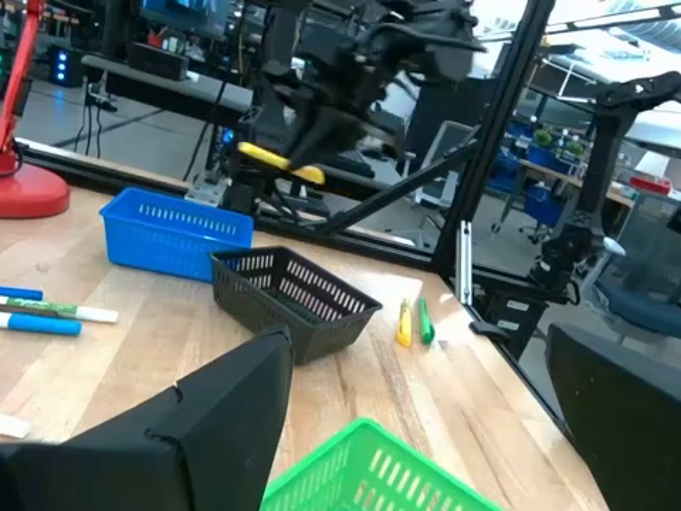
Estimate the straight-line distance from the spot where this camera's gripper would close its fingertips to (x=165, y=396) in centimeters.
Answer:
5.7

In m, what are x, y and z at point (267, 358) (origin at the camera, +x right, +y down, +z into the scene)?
(-0.014, 0.020, 0.090)

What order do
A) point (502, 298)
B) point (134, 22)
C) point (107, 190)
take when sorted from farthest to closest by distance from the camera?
point (134, 22) → point (502, 298) → point (107, 190)

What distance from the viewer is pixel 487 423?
0.426m

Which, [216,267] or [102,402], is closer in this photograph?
[102,402]

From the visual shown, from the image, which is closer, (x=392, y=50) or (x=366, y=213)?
(x=392, y=50)

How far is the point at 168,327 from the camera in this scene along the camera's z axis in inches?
16.83

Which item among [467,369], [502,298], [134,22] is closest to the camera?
[467,369]

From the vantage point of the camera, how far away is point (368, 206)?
0.746m

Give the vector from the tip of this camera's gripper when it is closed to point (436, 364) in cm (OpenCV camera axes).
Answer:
(8.9, 10.1, 39.7)

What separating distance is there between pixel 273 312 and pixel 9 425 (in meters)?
0.204

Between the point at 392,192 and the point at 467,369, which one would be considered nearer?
the point at 467,369

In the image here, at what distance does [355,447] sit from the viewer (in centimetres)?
28.4

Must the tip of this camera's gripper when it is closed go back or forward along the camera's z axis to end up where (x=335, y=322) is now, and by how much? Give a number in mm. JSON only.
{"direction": "forward", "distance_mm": 311}

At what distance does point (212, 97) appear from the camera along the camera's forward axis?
3.464 ft

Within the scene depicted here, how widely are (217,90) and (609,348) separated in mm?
1186

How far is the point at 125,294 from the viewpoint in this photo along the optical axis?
1.504 ft

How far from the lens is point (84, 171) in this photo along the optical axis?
718 mm

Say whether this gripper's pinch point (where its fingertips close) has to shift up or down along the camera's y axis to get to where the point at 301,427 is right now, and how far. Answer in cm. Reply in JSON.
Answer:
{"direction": "down", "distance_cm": 11.2}

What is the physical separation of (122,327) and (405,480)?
0.273 metres

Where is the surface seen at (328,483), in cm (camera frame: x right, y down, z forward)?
(-0.7, 13.7, 27.5)

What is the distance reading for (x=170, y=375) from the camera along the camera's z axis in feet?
1.210

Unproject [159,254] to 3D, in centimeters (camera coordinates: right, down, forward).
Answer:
(-19.4, -0.1, 50.8)

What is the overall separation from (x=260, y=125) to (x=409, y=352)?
390 millimetres

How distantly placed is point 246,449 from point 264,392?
0.011 metres

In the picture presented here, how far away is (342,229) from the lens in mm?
763

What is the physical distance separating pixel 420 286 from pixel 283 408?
64.4cm
